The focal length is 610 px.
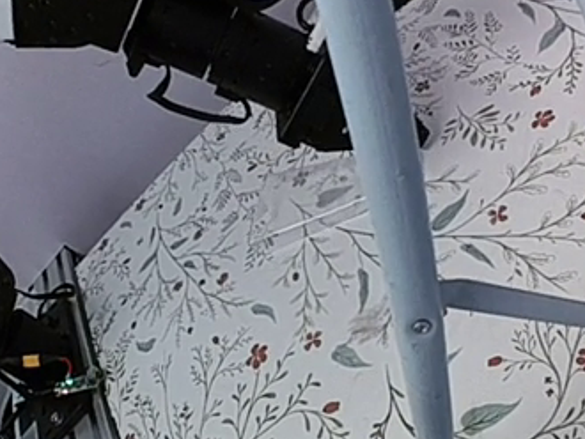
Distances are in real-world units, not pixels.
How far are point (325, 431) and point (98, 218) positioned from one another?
0.52m

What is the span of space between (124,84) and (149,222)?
193 mm

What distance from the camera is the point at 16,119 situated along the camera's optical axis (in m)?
0.67

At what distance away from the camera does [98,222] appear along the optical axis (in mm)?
761

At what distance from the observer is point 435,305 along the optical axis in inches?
5.73

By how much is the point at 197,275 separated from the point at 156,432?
0.478 feet

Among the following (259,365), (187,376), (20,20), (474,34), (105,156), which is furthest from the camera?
(105,156)

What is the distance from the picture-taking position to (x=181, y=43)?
0.36 meters

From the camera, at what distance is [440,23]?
0.52 m

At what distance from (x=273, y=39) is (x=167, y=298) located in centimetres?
25.5

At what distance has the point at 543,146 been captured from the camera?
358 mm

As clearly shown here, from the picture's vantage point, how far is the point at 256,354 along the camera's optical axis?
0.41 metres

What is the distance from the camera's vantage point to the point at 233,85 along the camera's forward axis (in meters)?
0.38

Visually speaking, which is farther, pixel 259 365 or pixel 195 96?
pixel 195 96

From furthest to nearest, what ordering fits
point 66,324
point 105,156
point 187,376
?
point 105,156
point 66,324
point 187,376

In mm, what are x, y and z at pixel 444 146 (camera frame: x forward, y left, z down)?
(417, -107, -52)

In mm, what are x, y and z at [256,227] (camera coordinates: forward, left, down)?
(502, 30, 7)

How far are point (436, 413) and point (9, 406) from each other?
561 millimetres

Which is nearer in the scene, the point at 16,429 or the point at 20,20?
the point at 20,20

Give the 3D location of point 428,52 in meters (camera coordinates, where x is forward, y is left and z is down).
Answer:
(0.505, -0.118, -0.146)

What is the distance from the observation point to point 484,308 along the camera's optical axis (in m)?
0.17

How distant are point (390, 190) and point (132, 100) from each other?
653 millimetres

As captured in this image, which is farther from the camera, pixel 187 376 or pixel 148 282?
pixel 148 282
